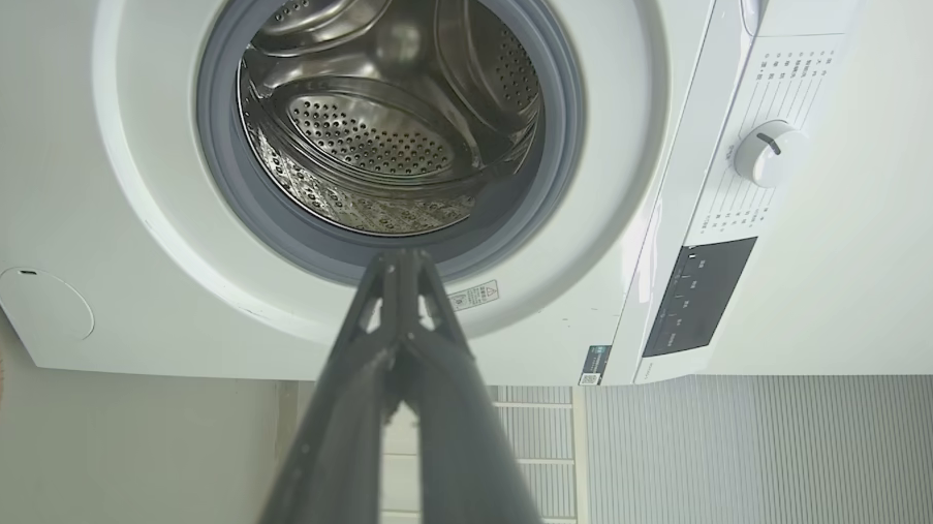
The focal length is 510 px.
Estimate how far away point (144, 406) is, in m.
0.937
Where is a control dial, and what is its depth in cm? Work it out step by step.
Pixel: (768, 155)
Edge pixels: (748, 180), (794, 127)
Apparent size = sqrt((794 - 748)^2 + (180 - 127)^2) = 70 px
Physical size: about 5.9 cm
Distance = focal length * physical size / apparent size = 510 * 5.9 / 70 = 43.0 cm
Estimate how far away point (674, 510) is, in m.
1.693
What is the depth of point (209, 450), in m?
1.212
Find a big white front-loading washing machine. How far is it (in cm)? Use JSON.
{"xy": [198, 52], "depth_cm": 42.5}
